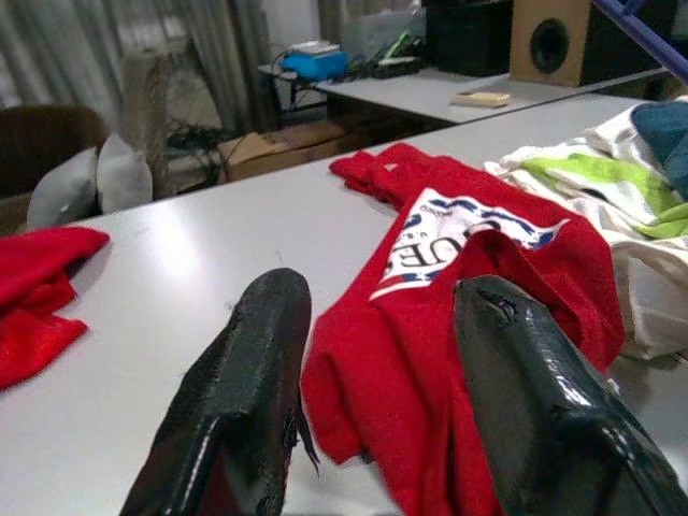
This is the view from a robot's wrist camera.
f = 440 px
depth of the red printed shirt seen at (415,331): 26.2cm
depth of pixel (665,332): 26.4cm
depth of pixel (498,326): 7.6cm
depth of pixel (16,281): 39.0cm
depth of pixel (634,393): 26.1cm
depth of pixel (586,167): 45.8cm
